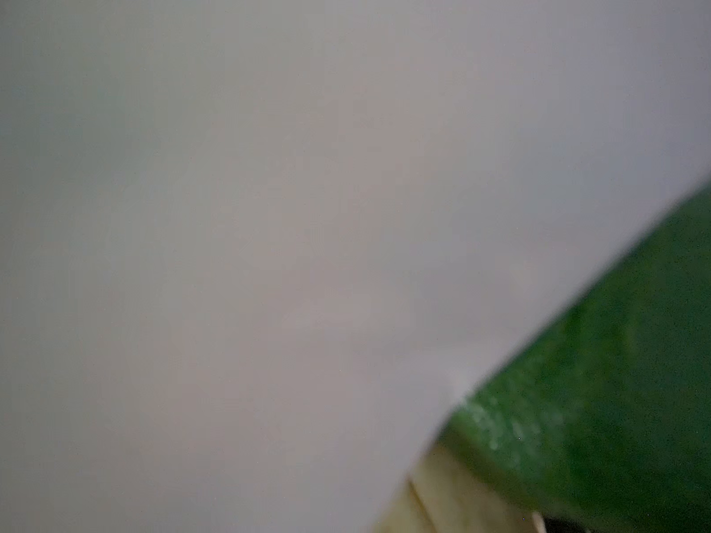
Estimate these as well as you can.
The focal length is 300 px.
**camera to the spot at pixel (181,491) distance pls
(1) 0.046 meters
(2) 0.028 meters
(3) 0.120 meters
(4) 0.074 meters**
(3) 0.120 meters

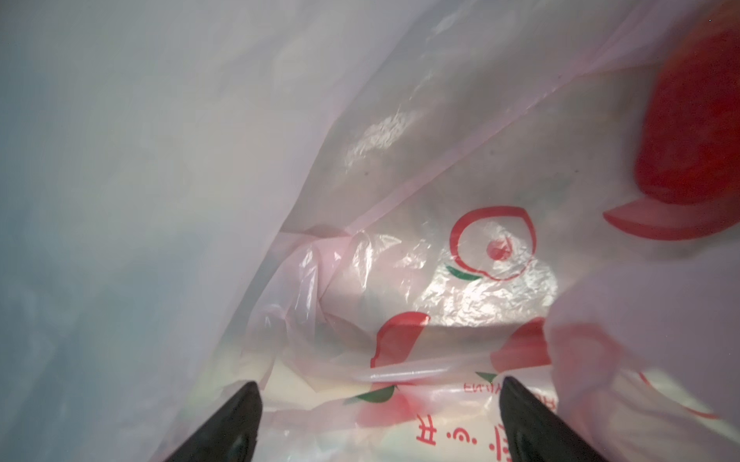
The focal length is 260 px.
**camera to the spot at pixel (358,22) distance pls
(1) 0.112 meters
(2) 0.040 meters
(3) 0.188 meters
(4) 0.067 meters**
(3) 0.188 meters

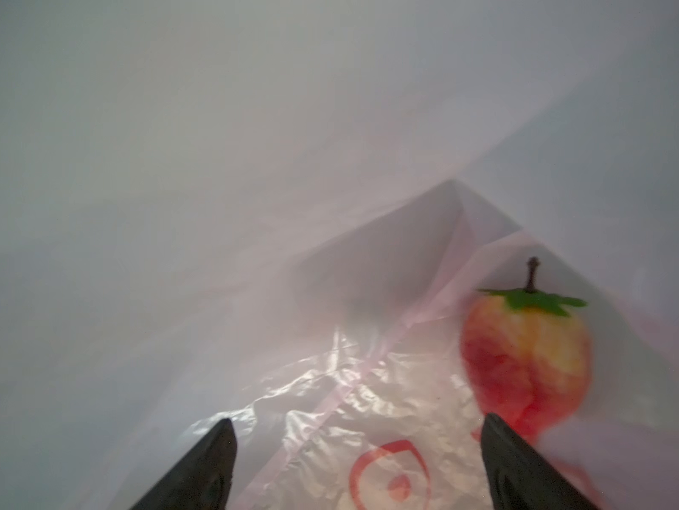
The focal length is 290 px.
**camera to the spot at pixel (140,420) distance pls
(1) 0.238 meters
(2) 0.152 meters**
(1) 0.238 meters

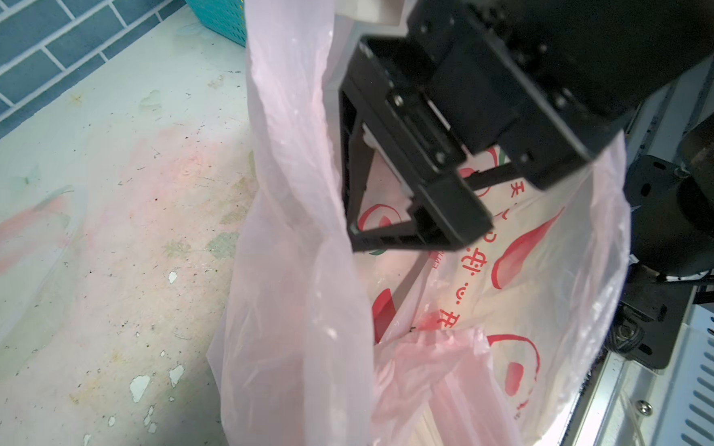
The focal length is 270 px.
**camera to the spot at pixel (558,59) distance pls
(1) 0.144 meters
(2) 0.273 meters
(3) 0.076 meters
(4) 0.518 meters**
(3) 0.076 meters

